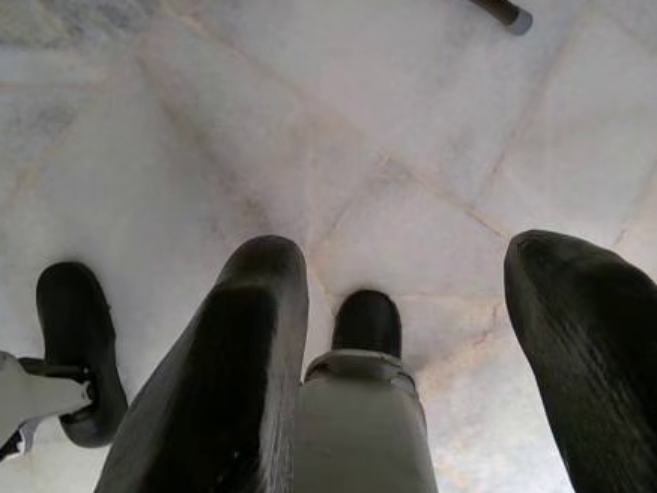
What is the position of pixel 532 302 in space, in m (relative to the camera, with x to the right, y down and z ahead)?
(0.030, 0.008, 0.089)

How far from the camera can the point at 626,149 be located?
644 millimetres

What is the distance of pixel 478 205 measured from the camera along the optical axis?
25.56 inches

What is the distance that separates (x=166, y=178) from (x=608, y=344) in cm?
64.5

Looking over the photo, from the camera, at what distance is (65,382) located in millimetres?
578

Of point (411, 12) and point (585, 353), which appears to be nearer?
point (585, 353)

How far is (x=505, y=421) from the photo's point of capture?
64.2 centimetres

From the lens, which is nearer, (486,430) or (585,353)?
(585,353)

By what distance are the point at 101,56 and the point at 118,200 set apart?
0.17 m

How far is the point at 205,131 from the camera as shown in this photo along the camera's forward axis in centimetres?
67.0

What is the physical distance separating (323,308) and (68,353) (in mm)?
264

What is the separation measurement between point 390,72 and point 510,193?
18.5cm

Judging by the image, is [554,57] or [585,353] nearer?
[585,353]

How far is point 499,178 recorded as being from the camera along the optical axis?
2.129 ft

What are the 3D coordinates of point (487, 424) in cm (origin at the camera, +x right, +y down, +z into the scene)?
(16.6, 18.4, 64.3)

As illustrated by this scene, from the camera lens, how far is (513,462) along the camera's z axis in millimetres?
641

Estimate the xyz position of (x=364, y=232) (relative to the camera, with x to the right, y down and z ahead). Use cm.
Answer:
(3.9, -1.7, 65.6)

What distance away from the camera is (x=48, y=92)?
68.2cm

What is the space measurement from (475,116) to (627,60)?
178 millimetres

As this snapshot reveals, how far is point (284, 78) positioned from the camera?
0.67 m

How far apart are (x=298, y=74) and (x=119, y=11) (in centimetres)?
21.7
